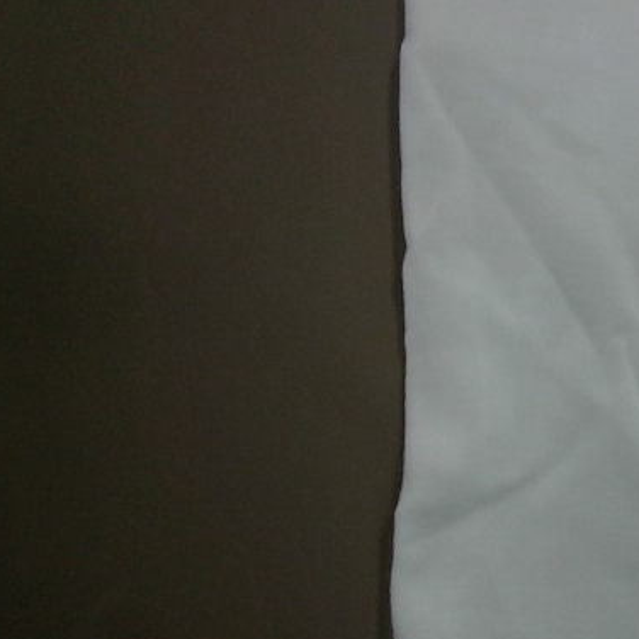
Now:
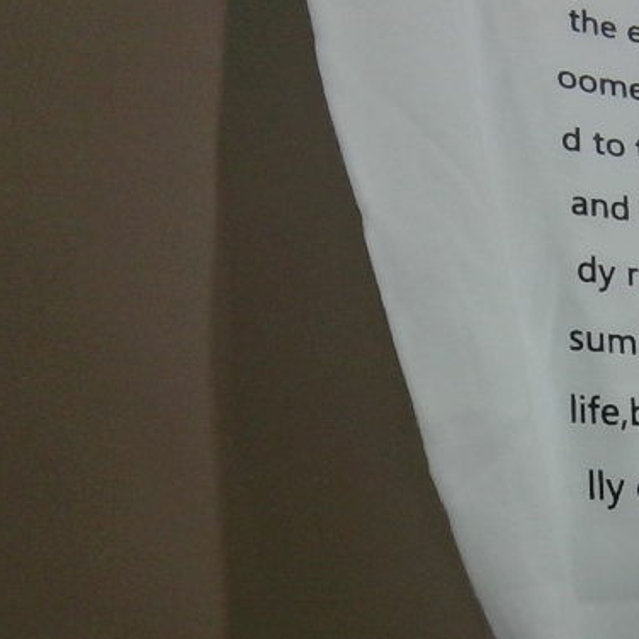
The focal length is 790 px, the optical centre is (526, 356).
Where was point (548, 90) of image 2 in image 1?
out of view
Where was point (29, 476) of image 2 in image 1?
[209, 488]
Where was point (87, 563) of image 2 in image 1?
[278, 596]
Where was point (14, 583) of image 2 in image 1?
[193, 621]
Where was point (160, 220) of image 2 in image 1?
[351, 178]
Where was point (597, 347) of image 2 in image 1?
out of view
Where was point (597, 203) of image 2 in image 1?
out of view
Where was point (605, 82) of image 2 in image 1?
out of view
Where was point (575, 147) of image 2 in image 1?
out of view
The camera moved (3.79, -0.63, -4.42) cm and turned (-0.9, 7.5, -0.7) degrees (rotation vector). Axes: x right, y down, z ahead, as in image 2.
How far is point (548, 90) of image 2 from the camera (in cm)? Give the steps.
Match in image 1: out of view, so can't triangulate
Depth by eye: about 26.2 cm
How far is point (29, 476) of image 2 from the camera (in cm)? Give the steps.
Match in image 1: (209, 488)
Lens distortion: small
With the camera's turn undone = (209, 488) rotated by (0.9, -7.5, 0.7) degrees = (81, 479)
Disparity in x = 81 - 29 = 52 px
Pixels from centre = 81 - 526 = -445 px
Depth = (focal length * move right - pixels from centre * move ahead) / disparity = (790 * 3.79 - (-445) * (-4.42)) / 52 = (2994.1 - 1966.9) / 52 = 1027.2 / 52 = 19.8 cm
